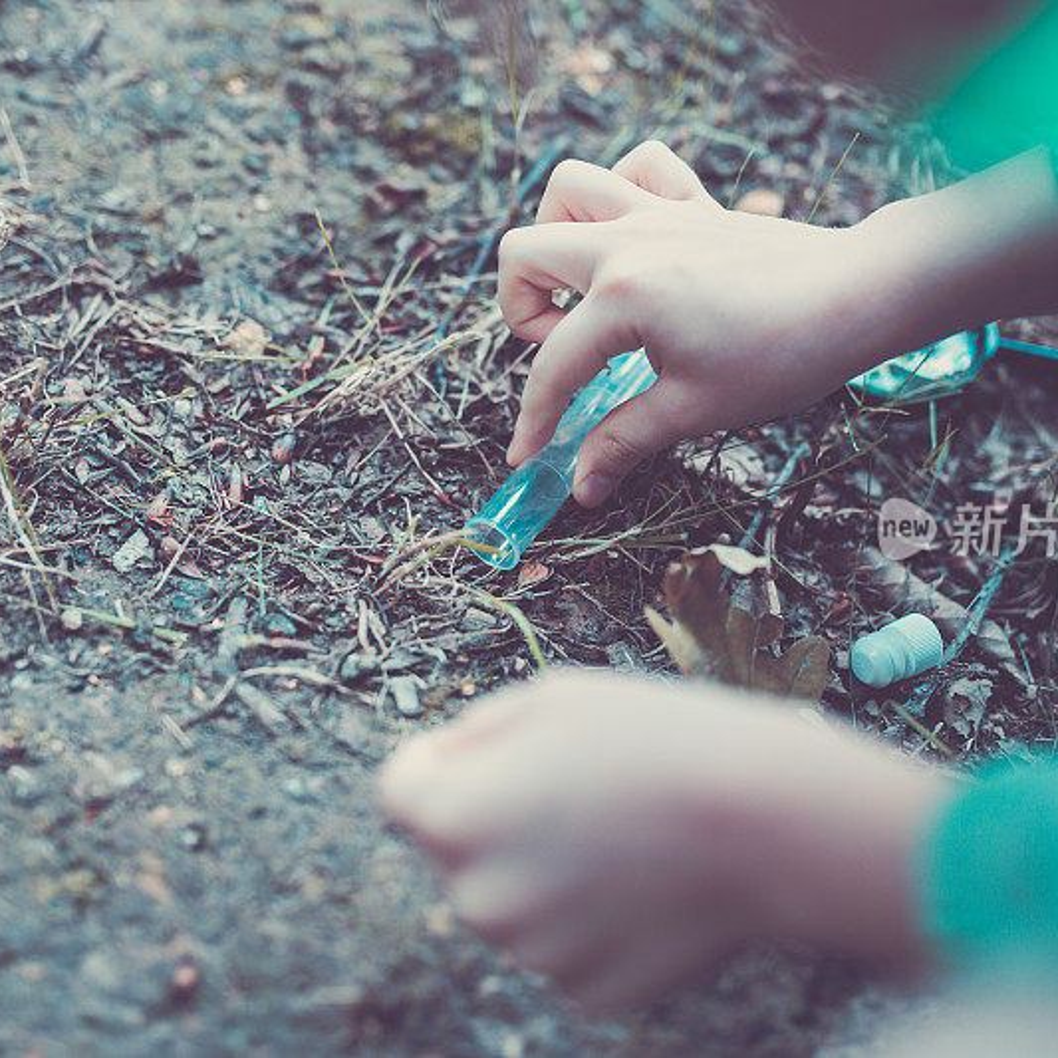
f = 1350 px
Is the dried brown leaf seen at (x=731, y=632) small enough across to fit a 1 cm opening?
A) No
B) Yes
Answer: A) No
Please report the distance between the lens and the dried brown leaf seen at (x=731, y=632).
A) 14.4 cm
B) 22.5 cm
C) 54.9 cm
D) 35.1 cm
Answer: D) 35.1 cm
